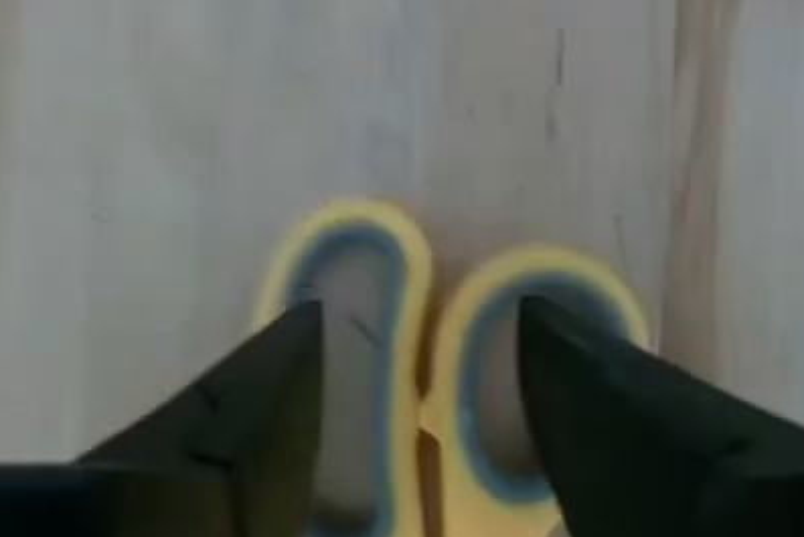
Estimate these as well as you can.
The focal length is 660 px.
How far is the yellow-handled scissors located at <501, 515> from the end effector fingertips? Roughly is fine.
Close to 4cm.

